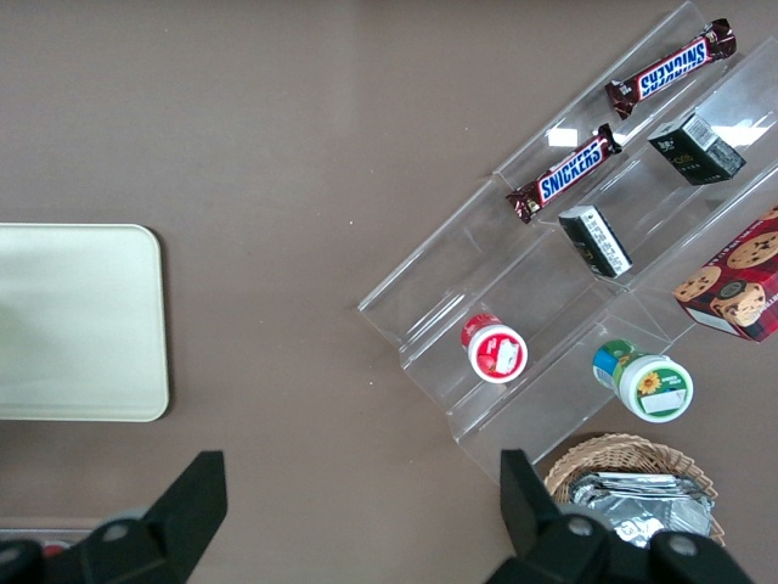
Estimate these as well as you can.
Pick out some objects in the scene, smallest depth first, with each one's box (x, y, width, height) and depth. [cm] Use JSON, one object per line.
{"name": "white green plastic jar", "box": [593, 339, 101, 84], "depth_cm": 37.4}
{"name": "small black box", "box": [558, 206, 74, 71], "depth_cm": 42.6}
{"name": "chocolate candy bar", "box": [506, 124, 115, 99], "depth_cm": 51.0}
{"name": "clear plastic organizer", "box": [359, 2, 419, 477], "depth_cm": 59.7}
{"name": "wicker basket", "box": [545, 434, 180, 112], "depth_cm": 61.7}

